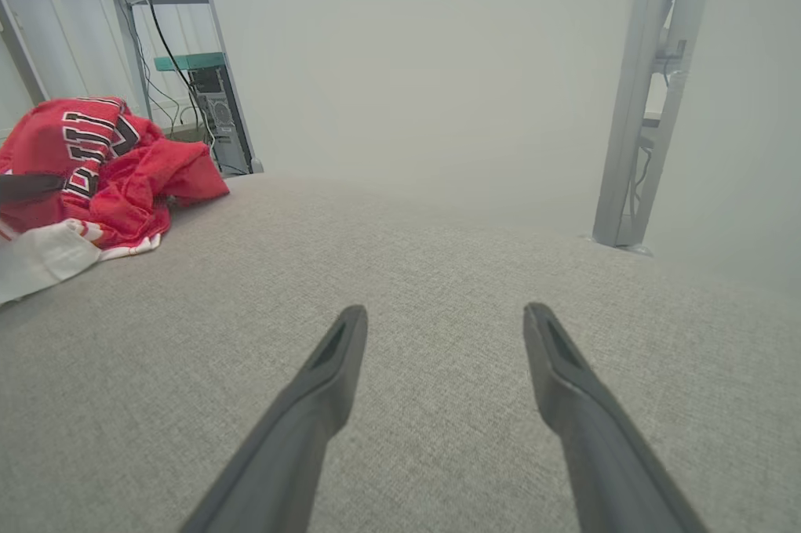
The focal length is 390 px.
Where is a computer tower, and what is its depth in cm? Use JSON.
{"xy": [216, 117], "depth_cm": 159.9}
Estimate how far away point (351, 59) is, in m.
0.73
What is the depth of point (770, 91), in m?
0.40
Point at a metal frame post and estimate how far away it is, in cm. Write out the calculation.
Pixel: (636, 125)
Endpoints: (616, 99), (678, 111)
Size in the image = sqrt((678 - 616)^2 + (111 - 99)^2) = 63 px
Real size ≈ 7.5 cm
Depth = focal length * real size / size in the image = 390 * 7.5 / 63 = 46.4 cm
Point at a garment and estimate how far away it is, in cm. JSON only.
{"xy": [103, 169], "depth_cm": 31.2}
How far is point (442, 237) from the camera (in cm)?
32.2
